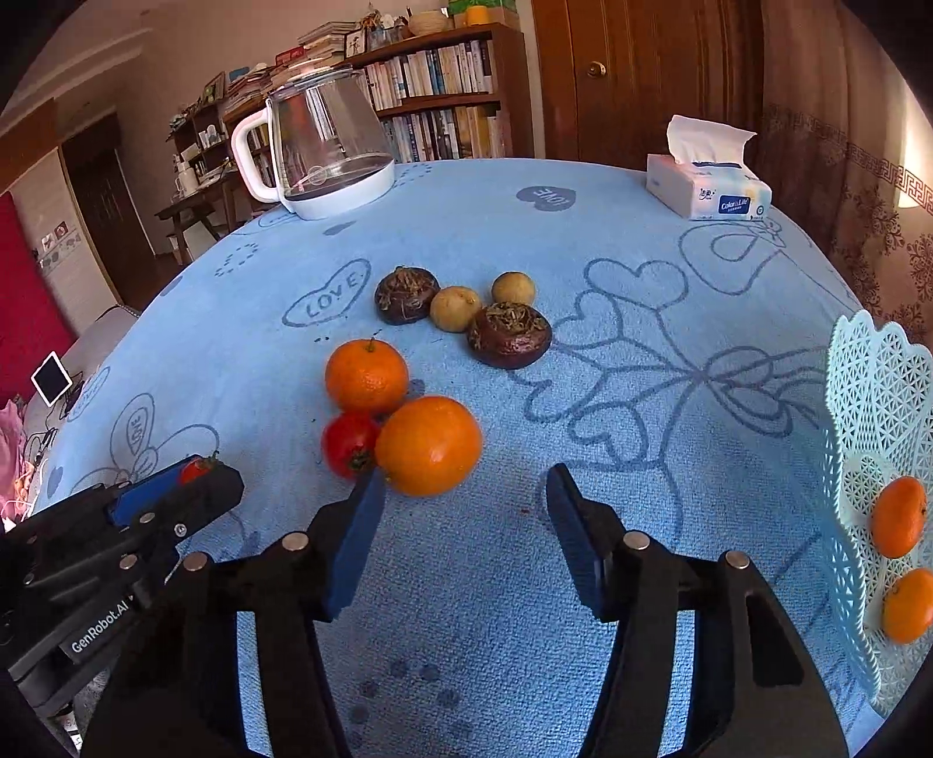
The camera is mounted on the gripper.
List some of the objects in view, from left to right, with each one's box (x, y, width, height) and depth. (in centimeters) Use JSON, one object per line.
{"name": "red tomato", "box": [179, 456, 37, 29], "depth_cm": 12.1}
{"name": "glass electric kettle", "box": [232, 68, 162, 152], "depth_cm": 33.4}
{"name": "red tomato", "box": [321, 412, 59, 67], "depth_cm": 13.8}
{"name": "orange fruit", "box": [325, 339, 84, 75], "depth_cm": 15.2}
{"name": "brown water chestnut", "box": [374, 266, 66, 59], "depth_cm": 20.6}
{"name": "orange fruit", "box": [375, 396, 108, 100], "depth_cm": 12.6}
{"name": "brown water chestnut", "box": [467, 301, 85, 68], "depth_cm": 17.1}
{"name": "tissue pack", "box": [646, 115, 125, 105], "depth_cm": 24.5}

